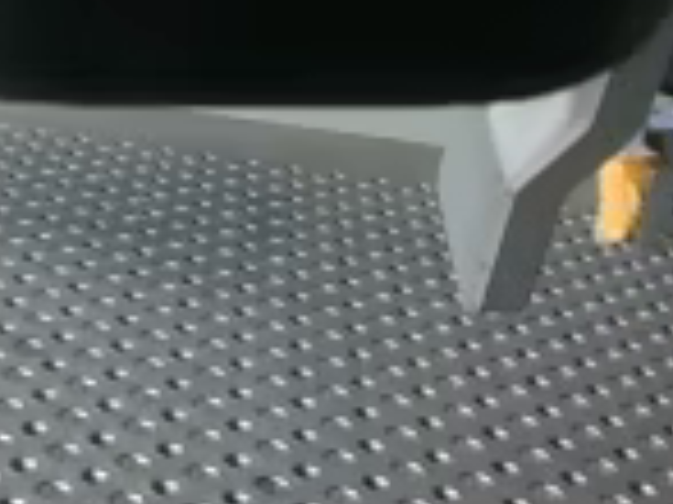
Q1. How much distance lies between the spot at pixel (48, 235) and the spot at pixel (6, 121), point to point in m? Just the number.
A1. 0.132

Q2. Is the distance from the camera to the spot at pixel (217, 194) greater than the distance to the spot at pixel (455, 327)? Answer yes or no.
A2. Yes

Q3. Depth to the spot at pixel (569, 286), please. (Unit: m) Just the number.
A3. 0.575

Q4. Nearer to camera: the spot at pixel (569, 410), or the spot at pixel (153, 213)?
A4. spot at pixel (569, 410)

Q5. Please determine whether the spot at pixel (6, 121) is closer to the camera than the spot at pixel (48, 235). Answer yes or no.
A5. No

